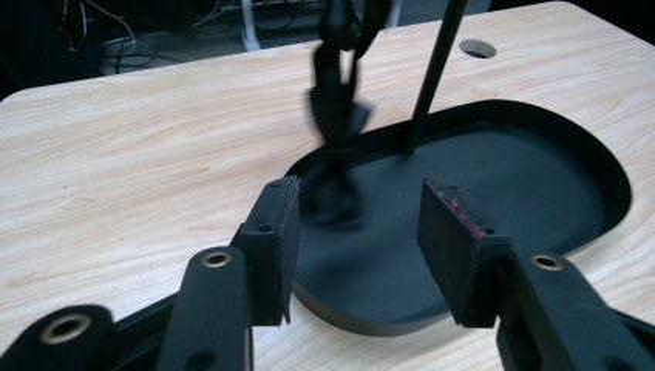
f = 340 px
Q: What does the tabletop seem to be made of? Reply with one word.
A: Wood
Q: distance from camera to the spot @ (433, 70) (inches)?
A: around 9.6 in
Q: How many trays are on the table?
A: Just one
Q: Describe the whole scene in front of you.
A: A dark, shallow tray with rounded ends sits on a pale wood-grain table, with a thin dark rod rising from its far side. A blurry black object hangs over the left part of the tray, and your two black gripper fingers reach in from the bottom of the view. Some cables are visible on the floor behind the table.
